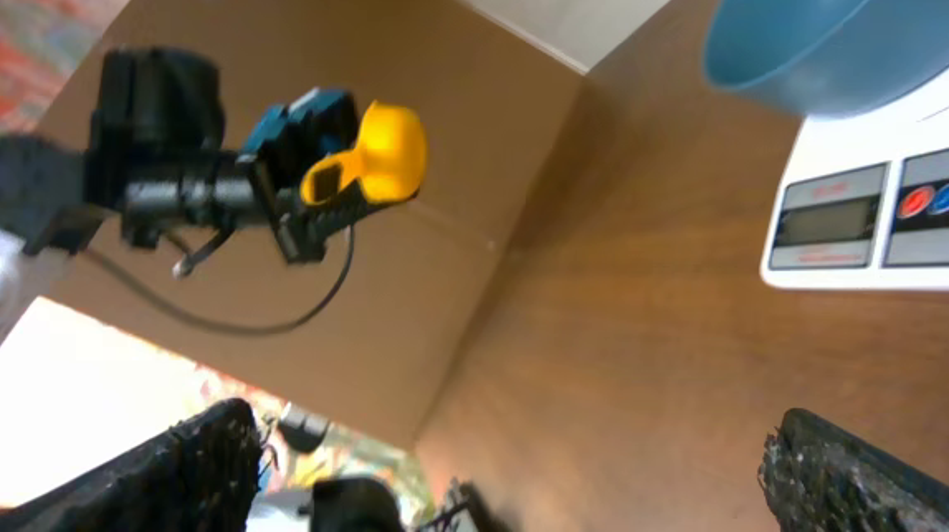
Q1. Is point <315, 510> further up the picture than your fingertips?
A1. No.

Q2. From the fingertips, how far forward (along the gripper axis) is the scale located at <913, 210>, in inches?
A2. 6.1 inches.

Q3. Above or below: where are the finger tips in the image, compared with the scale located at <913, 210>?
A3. Below.

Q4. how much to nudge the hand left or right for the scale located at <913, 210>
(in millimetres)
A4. Right: 177 millimetres.

